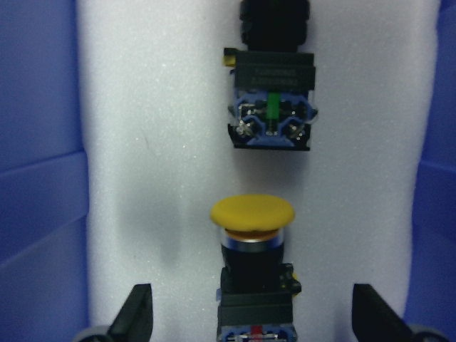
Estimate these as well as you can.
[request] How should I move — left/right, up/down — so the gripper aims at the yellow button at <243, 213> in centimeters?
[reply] Left: 0.6 centimeters; up: 3.9 centimeters.
